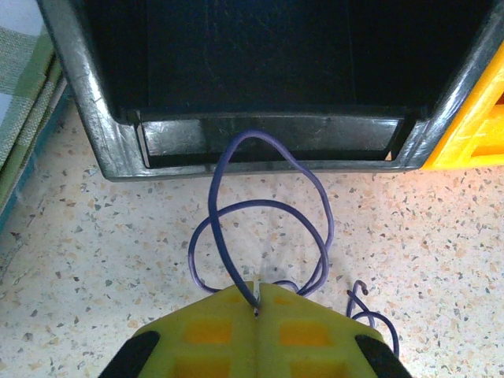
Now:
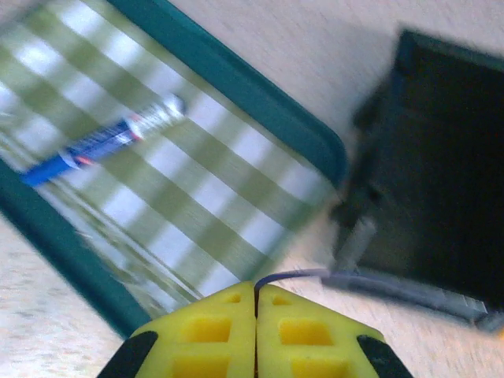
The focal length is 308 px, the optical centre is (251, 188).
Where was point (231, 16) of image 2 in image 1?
out of view
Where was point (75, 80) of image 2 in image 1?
out of view
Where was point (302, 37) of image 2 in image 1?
out of view
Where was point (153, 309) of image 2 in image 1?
out of view
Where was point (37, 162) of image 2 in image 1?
out of view
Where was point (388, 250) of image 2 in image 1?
[242, 90]
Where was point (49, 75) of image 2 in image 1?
out of view
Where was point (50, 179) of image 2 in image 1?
out of view
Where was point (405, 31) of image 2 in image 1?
out of view
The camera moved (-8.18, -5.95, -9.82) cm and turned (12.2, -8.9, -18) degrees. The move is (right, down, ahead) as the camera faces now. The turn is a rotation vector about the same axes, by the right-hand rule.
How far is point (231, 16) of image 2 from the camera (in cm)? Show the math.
Match in image 1: out of view, so can't triangulate
Depth by eye ≈ 29.5 cm
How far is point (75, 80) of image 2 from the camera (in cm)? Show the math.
Match in image 1: out of view, so can't triangulate
Depth by eye ≈ 26.0 cm
